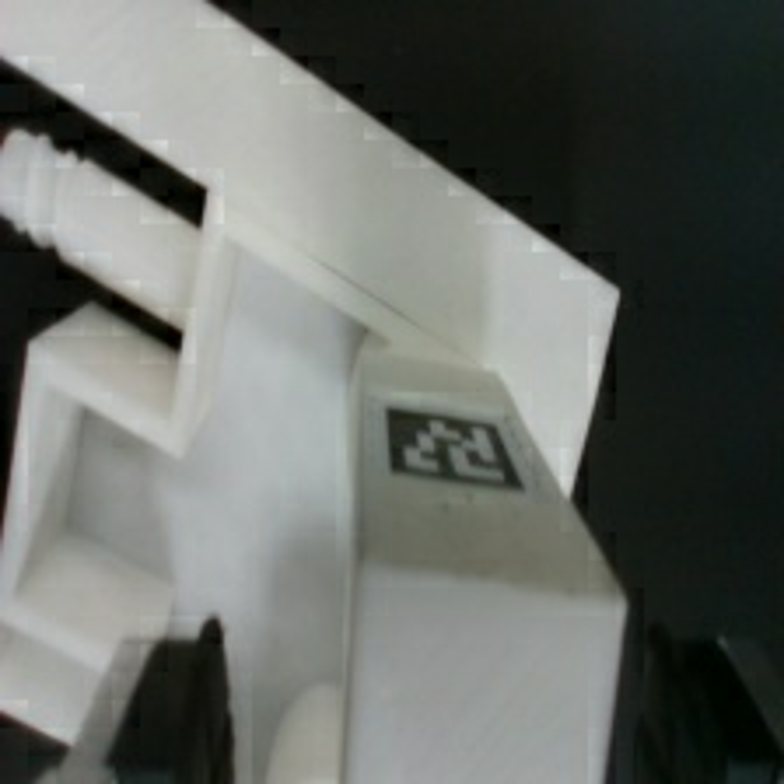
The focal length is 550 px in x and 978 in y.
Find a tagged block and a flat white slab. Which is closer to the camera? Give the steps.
Tagged block: at (474, 561), depth ≈ 6.6 cm
Flat white slab: at (386, 246), depth ≈ 12.6 cm
Depths: 6.6 < 12.6
Closer to the camera: tagged block
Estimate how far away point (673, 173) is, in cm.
15.8
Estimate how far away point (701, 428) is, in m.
0.170
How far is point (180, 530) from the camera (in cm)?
16.1
